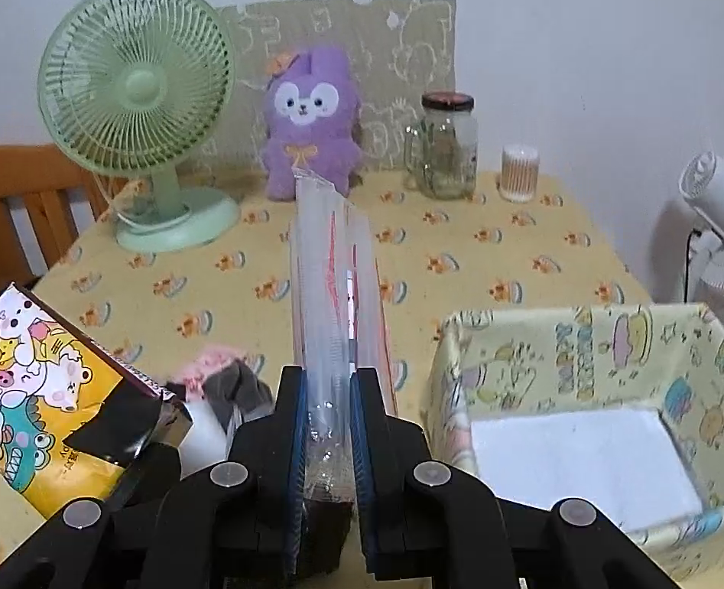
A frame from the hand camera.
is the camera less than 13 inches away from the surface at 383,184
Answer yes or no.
no
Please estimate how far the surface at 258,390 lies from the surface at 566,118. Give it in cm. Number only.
66.8
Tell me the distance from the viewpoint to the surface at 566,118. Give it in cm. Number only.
69.7
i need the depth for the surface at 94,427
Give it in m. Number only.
0.104
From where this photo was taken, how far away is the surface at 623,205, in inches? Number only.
30.9
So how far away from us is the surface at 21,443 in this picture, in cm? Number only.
9.7
